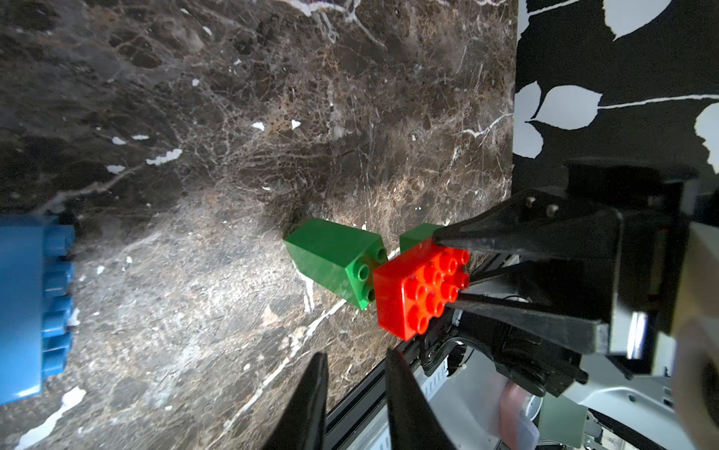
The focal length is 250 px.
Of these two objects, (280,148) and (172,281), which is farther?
(280,148)

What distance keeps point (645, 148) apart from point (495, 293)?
51.6cm

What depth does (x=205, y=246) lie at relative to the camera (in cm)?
16.1

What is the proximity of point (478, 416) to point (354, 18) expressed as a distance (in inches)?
27.50

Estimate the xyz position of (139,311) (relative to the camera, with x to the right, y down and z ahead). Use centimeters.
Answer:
(-12.1, 4.9, 14.3)

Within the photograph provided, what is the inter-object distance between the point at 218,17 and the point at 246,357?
0.21 m

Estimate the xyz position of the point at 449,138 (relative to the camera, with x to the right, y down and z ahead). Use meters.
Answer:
(0.130, -0.100, 0.338)

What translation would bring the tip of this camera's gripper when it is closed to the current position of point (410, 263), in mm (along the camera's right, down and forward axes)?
(26, -32, 17)

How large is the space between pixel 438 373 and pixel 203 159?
1.364ft

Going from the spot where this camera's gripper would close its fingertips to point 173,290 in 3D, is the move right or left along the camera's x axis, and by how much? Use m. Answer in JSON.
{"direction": "left", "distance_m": 0.109}

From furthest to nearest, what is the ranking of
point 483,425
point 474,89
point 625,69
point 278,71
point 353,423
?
point 483,425 → point 625,69 → point 474,89 → point 353,423 → point 278,71

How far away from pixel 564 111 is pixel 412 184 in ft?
1.32

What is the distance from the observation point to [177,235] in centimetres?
15.1

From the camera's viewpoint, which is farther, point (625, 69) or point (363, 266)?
point (625, 69)

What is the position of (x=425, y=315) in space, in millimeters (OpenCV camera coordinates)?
(32, 40, 110)

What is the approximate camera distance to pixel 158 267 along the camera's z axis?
14.6cm

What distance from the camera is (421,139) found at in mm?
297

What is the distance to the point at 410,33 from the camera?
262mm

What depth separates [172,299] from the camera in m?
0.15

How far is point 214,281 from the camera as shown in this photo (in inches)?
6.58

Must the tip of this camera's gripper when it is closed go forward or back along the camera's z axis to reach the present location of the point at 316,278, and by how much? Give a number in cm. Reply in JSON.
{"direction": "forward", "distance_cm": 8.8}

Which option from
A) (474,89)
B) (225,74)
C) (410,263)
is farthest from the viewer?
(474,89)

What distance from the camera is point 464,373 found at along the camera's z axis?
0.46 m

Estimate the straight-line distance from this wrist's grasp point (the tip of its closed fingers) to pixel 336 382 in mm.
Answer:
190

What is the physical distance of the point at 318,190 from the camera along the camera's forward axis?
0.696 ft

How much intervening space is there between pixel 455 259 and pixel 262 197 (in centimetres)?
13.3

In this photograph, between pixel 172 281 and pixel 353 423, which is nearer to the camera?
pixel 172 281
